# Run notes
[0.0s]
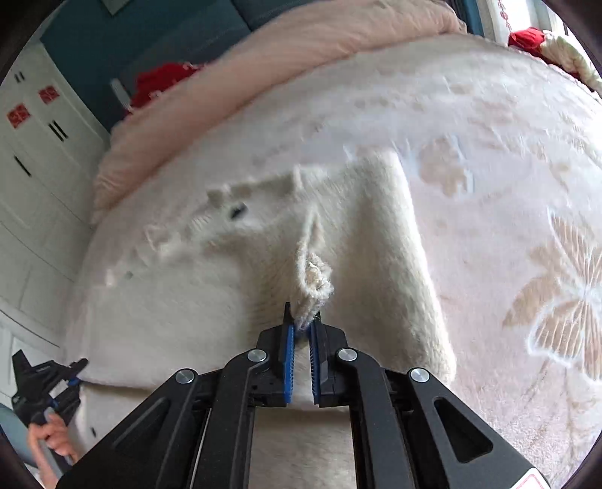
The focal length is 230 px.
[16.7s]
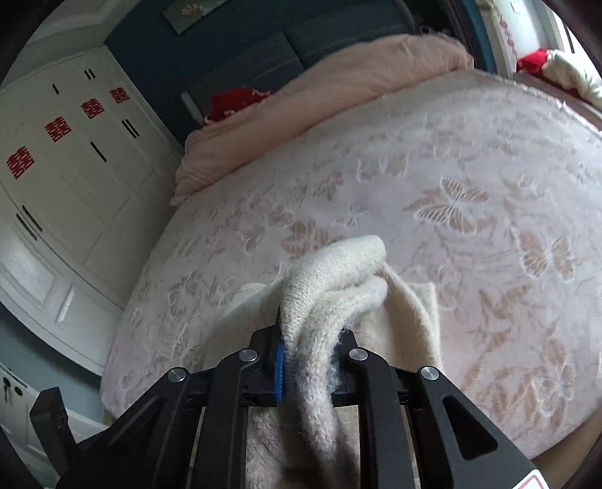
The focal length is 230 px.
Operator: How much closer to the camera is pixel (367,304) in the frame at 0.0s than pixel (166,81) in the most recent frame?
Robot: 125.3 cm.
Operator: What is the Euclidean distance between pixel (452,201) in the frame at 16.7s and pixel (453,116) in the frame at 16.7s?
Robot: Approximately 40.0 cm.
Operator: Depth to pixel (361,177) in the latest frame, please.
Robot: Approximately 47.5 cm.
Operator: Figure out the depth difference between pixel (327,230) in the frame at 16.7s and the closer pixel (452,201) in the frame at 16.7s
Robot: Approximately 9.6 cm.
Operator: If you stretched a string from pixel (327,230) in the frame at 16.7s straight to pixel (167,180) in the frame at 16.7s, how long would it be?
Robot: Approximately 190.7 cm.
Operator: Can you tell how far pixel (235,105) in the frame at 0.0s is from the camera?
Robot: Approximately 54.6 cm.
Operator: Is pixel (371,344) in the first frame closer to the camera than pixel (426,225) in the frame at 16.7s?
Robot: Yes.
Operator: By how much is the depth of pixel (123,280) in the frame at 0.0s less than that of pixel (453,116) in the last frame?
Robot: 16.8 cm.
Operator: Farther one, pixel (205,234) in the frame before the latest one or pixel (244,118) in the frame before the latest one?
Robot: Pixel (244,118) in the frame before the latest one.
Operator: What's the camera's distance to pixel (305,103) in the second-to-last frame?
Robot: Approximately 39.0 cm.
